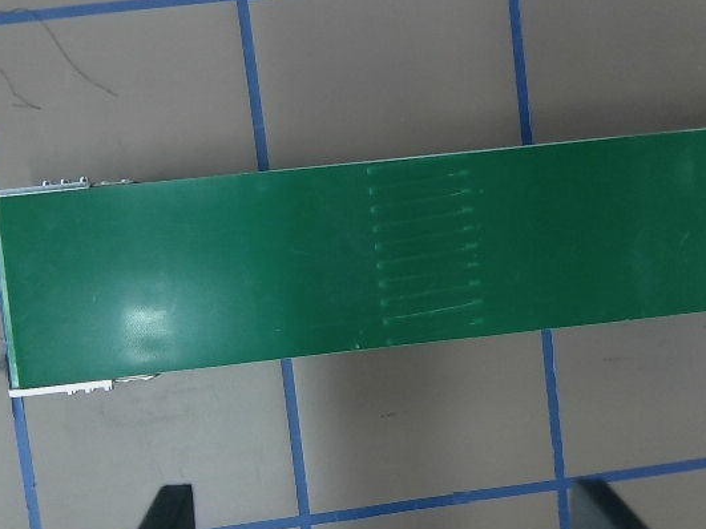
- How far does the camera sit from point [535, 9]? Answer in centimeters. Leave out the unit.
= 56.5
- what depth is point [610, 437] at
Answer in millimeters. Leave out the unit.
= 581
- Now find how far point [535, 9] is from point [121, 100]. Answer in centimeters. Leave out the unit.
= 38.0
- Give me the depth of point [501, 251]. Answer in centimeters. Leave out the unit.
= 49.1
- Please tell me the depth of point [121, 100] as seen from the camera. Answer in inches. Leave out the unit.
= 21.1
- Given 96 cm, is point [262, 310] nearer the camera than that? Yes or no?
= yes
